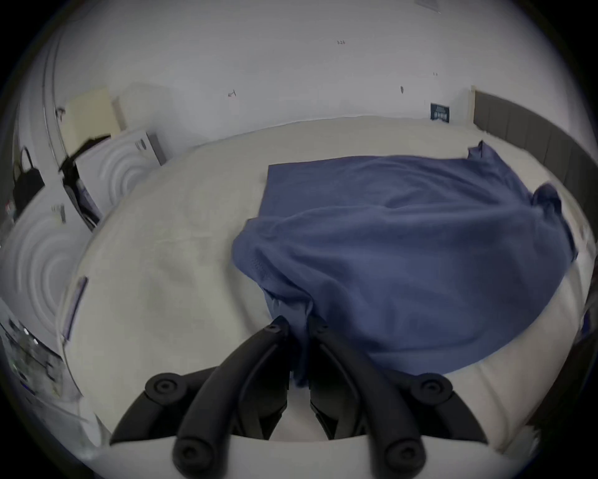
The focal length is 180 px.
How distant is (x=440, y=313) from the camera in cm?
10.7

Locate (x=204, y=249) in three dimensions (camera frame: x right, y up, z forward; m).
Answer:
(-0.104, -0.010, 0.176)

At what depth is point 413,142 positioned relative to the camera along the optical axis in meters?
0.38

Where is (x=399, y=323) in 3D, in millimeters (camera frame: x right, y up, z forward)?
(78, -65, 113)

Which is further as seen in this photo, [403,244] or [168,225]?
[168,225]

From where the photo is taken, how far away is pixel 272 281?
0.14m

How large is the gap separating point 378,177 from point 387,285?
15.7 cm

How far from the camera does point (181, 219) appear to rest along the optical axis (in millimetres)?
223

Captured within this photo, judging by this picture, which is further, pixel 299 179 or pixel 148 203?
pixel 148 203

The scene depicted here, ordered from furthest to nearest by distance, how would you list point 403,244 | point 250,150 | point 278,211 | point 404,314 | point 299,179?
point 250,150 → point 299,179 → point 278,211 → point 403,244 → point 404,314

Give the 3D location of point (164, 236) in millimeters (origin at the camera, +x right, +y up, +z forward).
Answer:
(-190, 6, 202)

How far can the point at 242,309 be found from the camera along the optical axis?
13.1 cm

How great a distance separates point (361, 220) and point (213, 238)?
0.16 m

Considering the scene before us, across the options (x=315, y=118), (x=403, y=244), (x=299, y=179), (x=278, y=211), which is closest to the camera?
(x=403, y=244)

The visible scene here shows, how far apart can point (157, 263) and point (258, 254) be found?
0.14 meters

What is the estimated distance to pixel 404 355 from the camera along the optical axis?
0.313 ft

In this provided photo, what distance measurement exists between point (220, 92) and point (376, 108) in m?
0.91

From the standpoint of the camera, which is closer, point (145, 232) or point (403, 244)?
point (403, 244)

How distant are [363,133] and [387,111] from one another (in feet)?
2.16

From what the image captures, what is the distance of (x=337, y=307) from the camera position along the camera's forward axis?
0.399ft

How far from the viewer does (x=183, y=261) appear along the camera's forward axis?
16.8 centimetres

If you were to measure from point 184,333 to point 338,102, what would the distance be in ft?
3.69

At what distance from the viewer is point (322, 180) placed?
229mm
